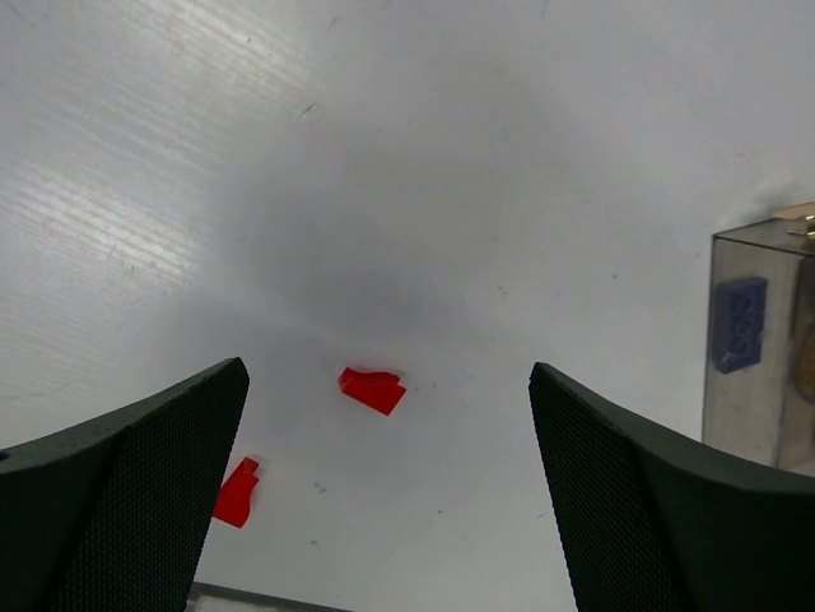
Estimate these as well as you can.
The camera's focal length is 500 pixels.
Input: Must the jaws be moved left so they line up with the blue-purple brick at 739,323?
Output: no
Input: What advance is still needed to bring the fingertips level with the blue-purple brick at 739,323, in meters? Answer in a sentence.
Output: The approach-axis offset between the TCP and the blue-purple brick at 739,323 is 0.123 m.
